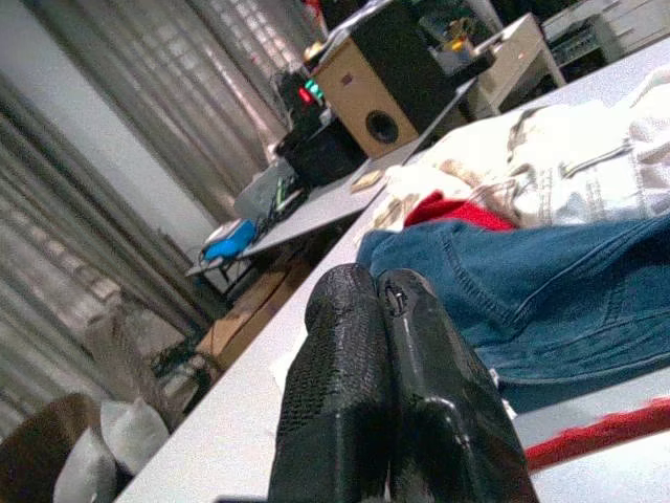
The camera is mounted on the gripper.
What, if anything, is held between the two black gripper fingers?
Nothing; the fingers are together
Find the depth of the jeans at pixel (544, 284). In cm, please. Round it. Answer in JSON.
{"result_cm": 28}
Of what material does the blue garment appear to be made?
The blue garment appears to be made of denim.
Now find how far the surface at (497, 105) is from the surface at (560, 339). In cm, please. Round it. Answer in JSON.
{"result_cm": 108}
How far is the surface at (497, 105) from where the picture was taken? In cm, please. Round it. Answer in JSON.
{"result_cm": 119}
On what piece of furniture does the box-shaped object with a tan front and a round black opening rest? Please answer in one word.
Table
